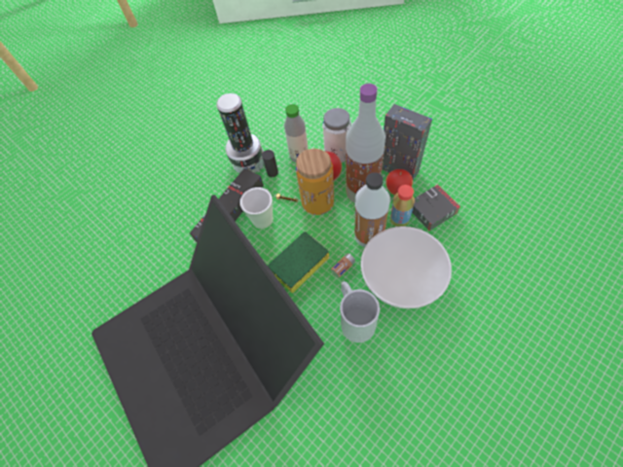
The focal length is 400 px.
What's the distance to the jar at x=336, y=131 from the camera position? No need to be exact.
892 mm
depth of the sponge at x=299, y=261
No need to be exact.
831 mm
Camera-to-bowl at x=406, y=268 range? No need to be exact.
835 mm
dist the jar at x=336, y=131 to the sponge at x=299, y=261? No need to be exact.
302 mm
Could you tell me how far apart the point at x=521, y=264 and the point at x=312, y=243 really are? No need to be exact.
432 mm
